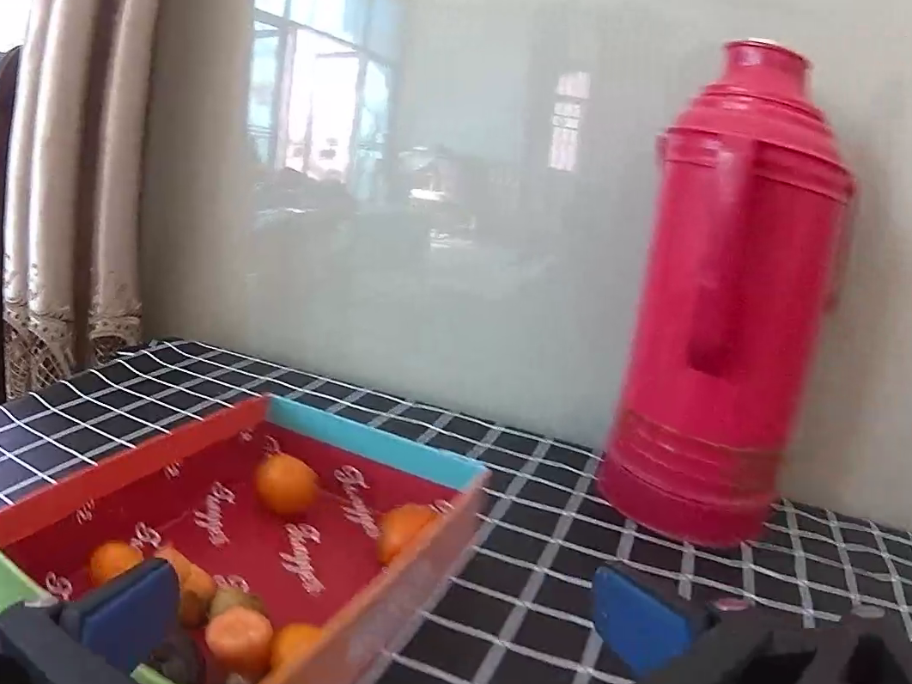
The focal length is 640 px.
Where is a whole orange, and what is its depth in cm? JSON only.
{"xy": [285, 484], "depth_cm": 39.7}
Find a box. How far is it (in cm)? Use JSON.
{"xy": [185, 488], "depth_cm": 38.5}
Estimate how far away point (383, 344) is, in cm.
65.6
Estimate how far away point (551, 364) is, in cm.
58.4
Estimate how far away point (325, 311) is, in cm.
67.6
